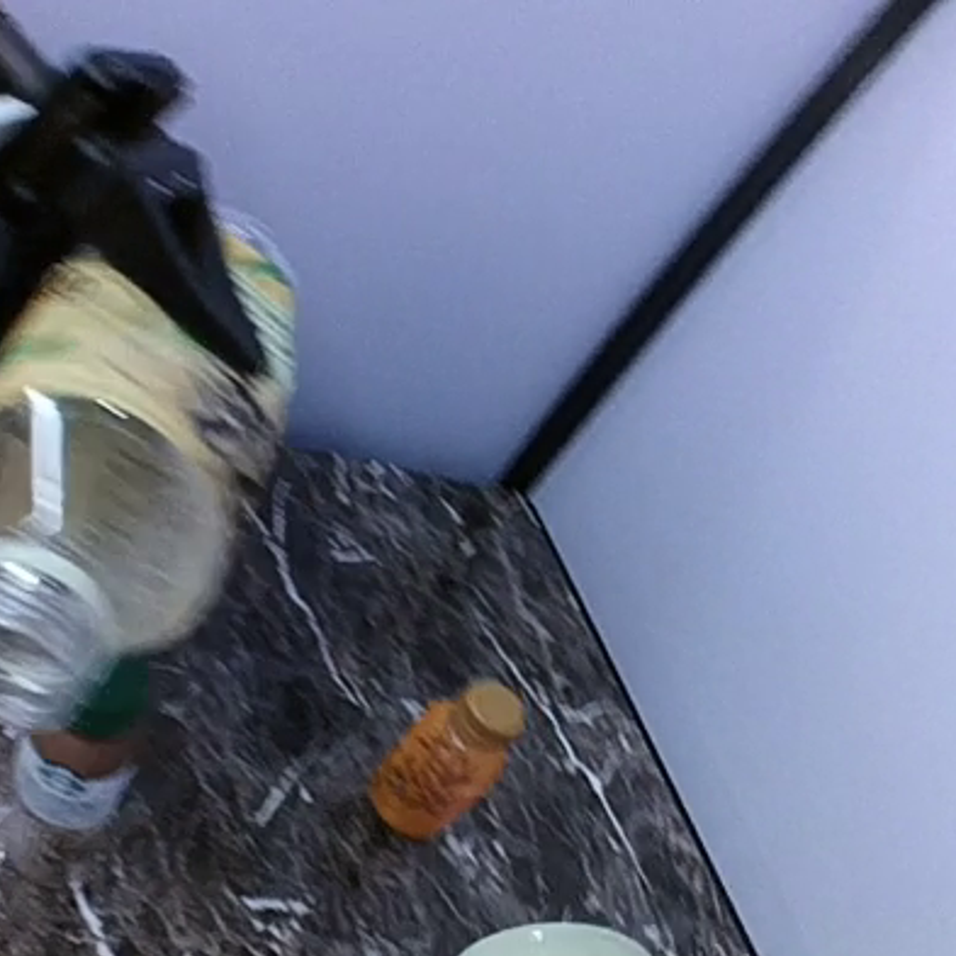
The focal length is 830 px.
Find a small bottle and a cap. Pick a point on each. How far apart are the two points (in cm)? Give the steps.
Small bottle: at (443, 767), depth: about 48.5 cm
Cap: at (492, 706), depth: about 48.5 cm
Offset across the image: about 4.7 cm
Depth offset = 48.5 - 48.5 = 0.0 cm
Distance = sqrt(offset across the image^2 + depth offset^2) = sqrt(4.7^2 + 0.0^2) = 4.7 cm
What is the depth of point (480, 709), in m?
0.479
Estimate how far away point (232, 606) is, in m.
0.565
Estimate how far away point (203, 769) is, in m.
0.466
